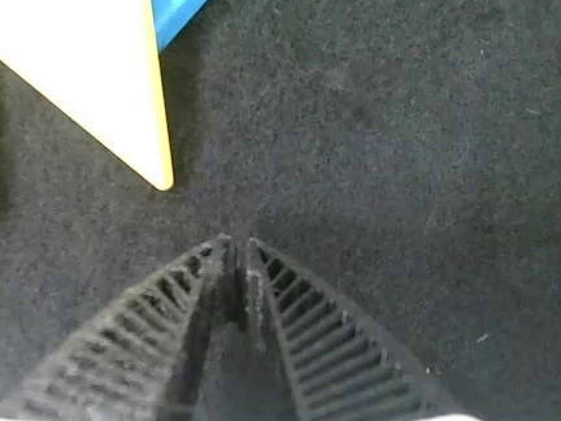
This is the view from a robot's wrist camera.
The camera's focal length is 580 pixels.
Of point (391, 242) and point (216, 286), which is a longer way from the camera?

point (391, 242)

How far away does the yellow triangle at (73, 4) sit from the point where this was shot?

0.130 m

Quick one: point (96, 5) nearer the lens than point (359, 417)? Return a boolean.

false

